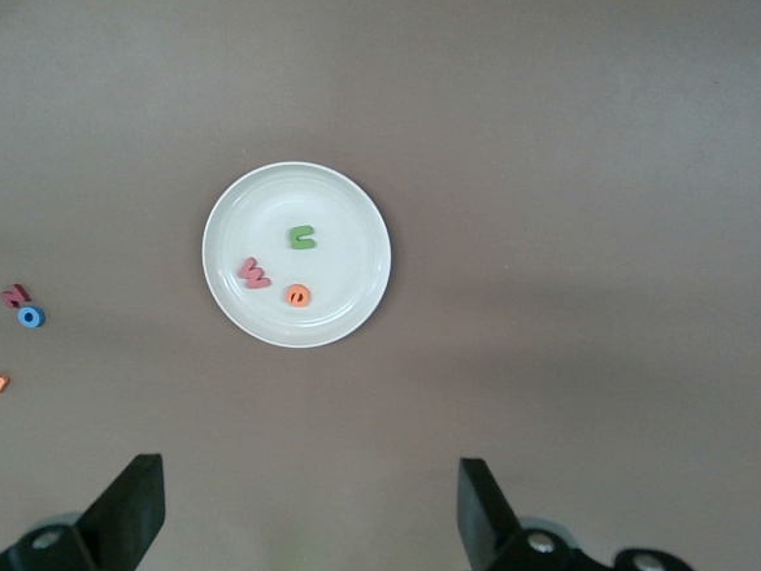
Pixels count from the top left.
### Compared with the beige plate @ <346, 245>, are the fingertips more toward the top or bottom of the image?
bottom

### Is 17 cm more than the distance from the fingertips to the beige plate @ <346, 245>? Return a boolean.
false

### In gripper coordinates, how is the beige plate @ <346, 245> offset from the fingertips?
right by 1.2 cm, up by 5.9 cm, forward by 38.6 cm

